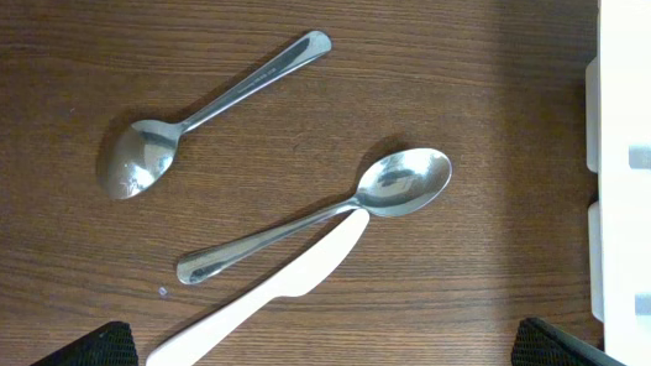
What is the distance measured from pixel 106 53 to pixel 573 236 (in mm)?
356

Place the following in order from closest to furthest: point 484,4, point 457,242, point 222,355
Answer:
point 222,355 < point 457,242 < point 484,4

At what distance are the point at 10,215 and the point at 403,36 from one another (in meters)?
0.298

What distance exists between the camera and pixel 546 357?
0.264ft

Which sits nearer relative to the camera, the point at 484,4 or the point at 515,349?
the point at 515,349

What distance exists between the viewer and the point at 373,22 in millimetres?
300

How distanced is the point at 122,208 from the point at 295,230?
11.7cm

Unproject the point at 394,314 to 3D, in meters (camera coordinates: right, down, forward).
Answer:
(0.047, 0.089, 0.267)

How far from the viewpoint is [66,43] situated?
0.933 ft

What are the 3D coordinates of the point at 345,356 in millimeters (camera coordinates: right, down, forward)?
(13, 115, 261)

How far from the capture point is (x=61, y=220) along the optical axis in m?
0.265

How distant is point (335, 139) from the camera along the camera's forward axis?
0.284 m

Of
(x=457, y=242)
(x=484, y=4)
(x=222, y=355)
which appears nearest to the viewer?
(x=222, y=355)

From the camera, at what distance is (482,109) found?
294mm

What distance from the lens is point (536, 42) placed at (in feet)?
0.999

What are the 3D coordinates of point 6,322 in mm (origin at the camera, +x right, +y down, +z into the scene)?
(-206, 90, 253)

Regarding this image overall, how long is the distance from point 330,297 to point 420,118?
0.141 meters

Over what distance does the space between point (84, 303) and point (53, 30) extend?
0.191 meters

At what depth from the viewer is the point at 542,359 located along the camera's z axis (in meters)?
0.081

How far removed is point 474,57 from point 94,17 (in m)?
0.276

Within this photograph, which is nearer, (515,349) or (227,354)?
(515,349)

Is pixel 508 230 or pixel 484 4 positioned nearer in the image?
pixel 508 230

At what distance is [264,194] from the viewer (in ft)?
0.903
